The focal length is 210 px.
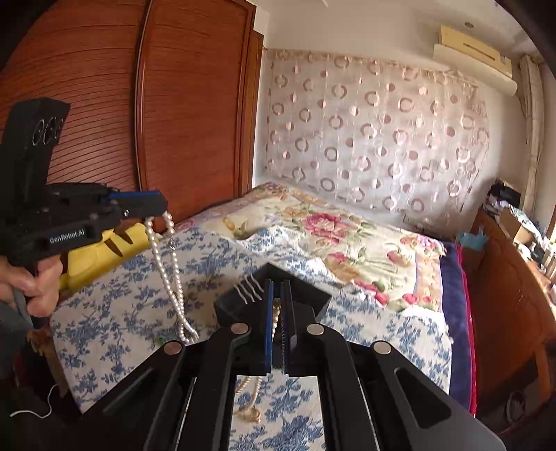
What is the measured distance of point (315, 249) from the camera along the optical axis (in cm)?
100.3

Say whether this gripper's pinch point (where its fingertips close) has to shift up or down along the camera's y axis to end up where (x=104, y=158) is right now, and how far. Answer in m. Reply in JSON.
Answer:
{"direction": "up", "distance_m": 0.349}

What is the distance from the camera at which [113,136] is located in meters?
0.62

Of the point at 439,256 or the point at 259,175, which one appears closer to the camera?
the point at 439,256

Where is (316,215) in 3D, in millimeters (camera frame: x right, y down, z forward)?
(244, -116, 1317)

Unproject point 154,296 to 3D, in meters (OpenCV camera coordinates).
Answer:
(-0.228, 0.117, 0.342)

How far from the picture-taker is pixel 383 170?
177.3 centimetres

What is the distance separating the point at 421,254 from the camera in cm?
102.7

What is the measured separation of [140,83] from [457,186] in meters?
2.37

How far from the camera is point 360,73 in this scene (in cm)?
144.3

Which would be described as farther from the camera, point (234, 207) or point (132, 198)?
point (234, 207)

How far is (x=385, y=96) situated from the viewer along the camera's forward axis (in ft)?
4.73

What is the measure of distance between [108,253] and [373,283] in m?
1.01

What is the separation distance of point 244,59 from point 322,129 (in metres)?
1.09

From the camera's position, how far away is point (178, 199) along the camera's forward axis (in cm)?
105.3

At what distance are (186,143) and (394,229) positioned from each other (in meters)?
1.33

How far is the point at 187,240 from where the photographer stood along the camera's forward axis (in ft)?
1.66

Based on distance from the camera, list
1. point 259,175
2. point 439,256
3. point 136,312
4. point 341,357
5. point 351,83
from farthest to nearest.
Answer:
point 259,175
point 351,83
point 439,256
point 136,312
point 341,357

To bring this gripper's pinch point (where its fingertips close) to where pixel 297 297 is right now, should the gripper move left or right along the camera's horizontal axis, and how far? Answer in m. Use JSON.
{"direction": "right", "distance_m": 0.033}

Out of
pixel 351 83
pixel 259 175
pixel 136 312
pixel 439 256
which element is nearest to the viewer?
pixel 136 312

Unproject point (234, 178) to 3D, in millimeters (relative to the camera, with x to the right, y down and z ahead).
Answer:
(-292, -387, 1432)

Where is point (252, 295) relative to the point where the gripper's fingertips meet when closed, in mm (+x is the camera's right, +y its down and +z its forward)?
(-38, 58, 190)

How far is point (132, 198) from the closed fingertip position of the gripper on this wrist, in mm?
131

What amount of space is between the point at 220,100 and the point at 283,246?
0.90 metres

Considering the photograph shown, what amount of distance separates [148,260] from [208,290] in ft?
0.59

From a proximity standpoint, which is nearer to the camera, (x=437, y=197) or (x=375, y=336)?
(x=375, y=336)

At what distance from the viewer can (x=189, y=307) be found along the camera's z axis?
33.4 centimetres
